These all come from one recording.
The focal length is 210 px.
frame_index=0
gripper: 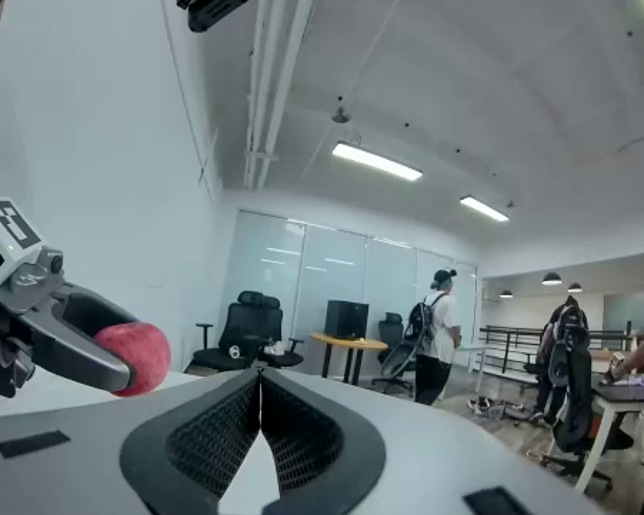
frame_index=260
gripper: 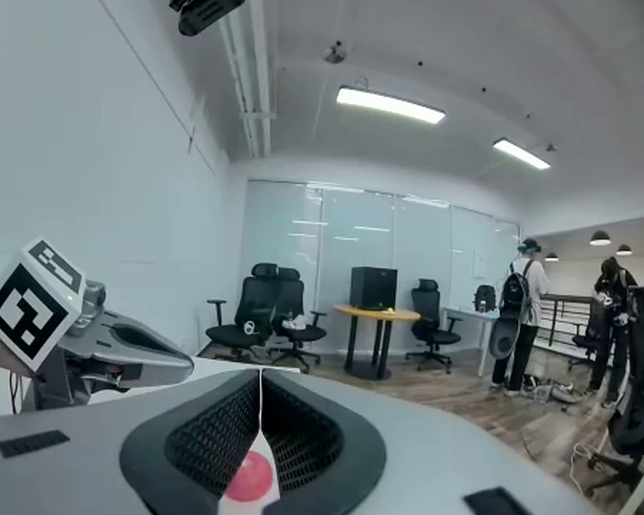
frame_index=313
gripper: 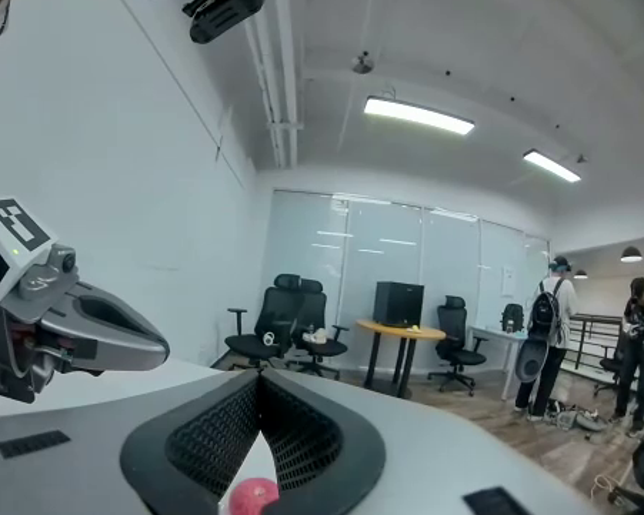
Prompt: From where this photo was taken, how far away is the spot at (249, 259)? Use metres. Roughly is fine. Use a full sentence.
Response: The spot at (249, 259) appears at a camera distance of 2.8 m.

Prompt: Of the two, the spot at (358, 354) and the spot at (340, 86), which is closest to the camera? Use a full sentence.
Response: Looking at the spot at (358, 354) and the spot at (340, 86), the camera sits closer to the spot at (340, 86).

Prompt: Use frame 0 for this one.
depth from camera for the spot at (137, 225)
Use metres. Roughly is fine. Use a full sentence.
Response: Looking through the camera, the spot at (137, 225) is about 0.7 m away.

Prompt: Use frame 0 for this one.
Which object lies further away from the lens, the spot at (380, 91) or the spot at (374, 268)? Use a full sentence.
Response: Ranking the spot at (380, 91) and the spot at (374, 268) by depth, the farther comes out as the spot at (374, 268).

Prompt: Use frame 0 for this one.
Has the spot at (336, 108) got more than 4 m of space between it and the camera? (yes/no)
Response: no

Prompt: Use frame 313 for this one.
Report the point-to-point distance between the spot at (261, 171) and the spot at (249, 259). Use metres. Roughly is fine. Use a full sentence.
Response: In the real scene, the spot at (261, 171) and the spot at (249, 259) are separated by 1.3 m, point to point.

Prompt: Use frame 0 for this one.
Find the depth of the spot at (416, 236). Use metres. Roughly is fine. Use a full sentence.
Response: The depth of the spot at (416, 236) is 4.0 m.

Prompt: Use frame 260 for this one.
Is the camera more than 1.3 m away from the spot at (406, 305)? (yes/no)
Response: yes

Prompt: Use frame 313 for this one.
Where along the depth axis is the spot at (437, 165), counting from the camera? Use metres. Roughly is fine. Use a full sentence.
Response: The spot at (437, 165) lies at roughly 3.1 m from the camera.

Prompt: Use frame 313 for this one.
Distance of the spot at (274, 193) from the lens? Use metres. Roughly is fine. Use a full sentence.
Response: The camera depth at the spot at (274, 193) is 2.9 m.

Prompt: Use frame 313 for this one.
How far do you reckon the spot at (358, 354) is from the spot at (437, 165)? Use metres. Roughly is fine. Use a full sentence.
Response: Measured in 3D, the distance from the spot at (358, 354) to the spot at (437, 165) is 3.0 m.

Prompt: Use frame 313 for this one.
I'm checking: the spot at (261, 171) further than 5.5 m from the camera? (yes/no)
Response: no

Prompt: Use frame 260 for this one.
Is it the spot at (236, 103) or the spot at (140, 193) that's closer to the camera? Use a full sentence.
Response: Of the spot at (236, 103) and the spot at (140, 193), the one in front from the camera's view is the spot at (140, 193).

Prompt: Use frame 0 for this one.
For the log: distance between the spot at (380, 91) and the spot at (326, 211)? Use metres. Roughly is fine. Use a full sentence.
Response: In the real scene, the spot at (380, 91) and the spot at (326, 211) are separated by 1.8 m, point to point.

